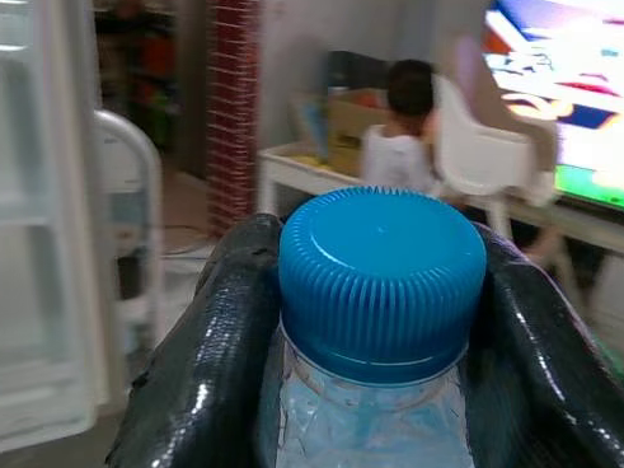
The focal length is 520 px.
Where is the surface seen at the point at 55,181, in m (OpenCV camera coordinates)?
(-0.331, -0.068, 0.666)

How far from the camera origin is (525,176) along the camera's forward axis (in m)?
1.175

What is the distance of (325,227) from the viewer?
77 mm

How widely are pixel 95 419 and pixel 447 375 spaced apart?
845mm

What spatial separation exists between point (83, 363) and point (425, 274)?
80.6cm

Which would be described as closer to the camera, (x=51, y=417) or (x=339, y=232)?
(x=339, y=232)

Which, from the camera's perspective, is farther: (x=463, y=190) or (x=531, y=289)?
(x=463, y=190)

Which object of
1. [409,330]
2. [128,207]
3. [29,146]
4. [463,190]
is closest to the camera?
[409,330]

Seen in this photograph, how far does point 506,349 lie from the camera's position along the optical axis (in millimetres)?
64

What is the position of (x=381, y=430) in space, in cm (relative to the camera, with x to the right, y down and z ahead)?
(1.1, 3.1, 8.1)

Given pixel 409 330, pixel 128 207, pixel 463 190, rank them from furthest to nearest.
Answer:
pixel 463 190, pixel 128 207, pixel 409 330

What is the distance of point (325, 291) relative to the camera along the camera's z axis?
0.221 ft

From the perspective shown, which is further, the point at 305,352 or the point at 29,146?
the point at 29,146

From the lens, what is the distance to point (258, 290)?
0.229ft

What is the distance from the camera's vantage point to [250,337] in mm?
62

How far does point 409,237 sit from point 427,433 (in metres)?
0.032

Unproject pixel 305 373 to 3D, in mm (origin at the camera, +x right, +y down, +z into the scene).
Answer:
(-1, 20, 75)

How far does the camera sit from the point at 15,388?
0.771 m

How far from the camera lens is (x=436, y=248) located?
73 mm

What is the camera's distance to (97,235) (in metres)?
0.734

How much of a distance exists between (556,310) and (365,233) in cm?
2.8

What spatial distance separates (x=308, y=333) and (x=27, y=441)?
85.7cm

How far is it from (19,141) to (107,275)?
225mm
